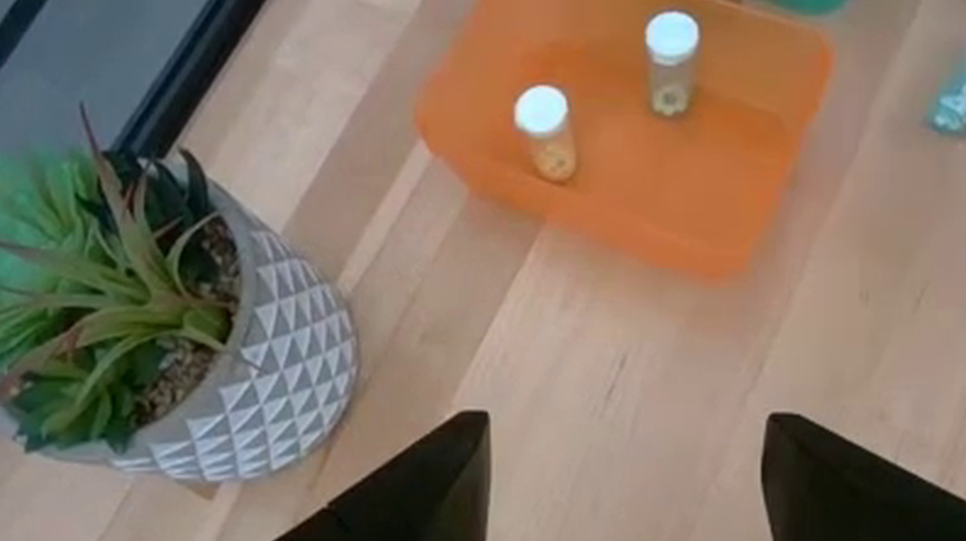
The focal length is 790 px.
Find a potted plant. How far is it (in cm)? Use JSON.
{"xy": [147, 332], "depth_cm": 29.4}
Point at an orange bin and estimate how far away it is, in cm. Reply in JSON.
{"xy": [674, 191], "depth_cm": 44.2}
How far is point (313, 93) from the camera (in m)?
0.49
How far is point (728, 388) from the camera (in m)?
0.41
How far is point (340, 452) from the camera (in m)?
0.42
